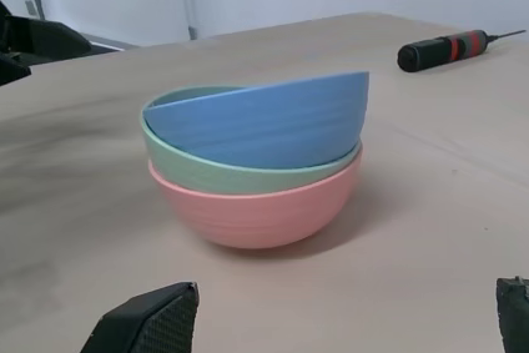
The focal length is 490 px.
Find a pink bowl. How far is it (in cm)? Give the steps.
Position in the image: (255, 221)
Endpoints: (172, 207), (348, 198)
Size in the image = sqrt((348 - 172)^2 + (207 - 198)^2) = 176 px
Physical size: about 10.4 cm
Distance = focal length * physical size / size in the image = 490 * 10.4 / 176 = 29.0 cm
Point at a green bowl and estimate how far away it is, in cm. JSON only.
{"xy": [196, 174], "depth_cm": 26.5}
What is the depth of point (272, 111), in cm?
25.2
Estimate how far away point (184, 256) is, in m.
0.30
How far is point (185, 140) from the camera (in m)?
0.26
